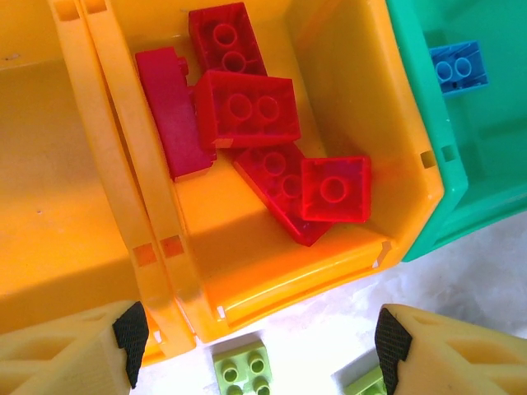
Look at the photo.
How far in the gripper's pointing direction does the green bin at 461,164 lie beyond the fingertips? A rough figure will do. Answer: 0.07 metres
What's the range from the camera to the blue brick at 458,67? A rough figure will do. Answer: 0.22 metres
Would the gripper have to move left or right to meet the blue brick at 458,67? Answer: right
Does the green bin at 461,164 lie left or right of the jaws? Answer: right
Homework: given the wrist camera view, must the robot's hand move up or down to point directly at the blue brick at 458,67? Answer: up
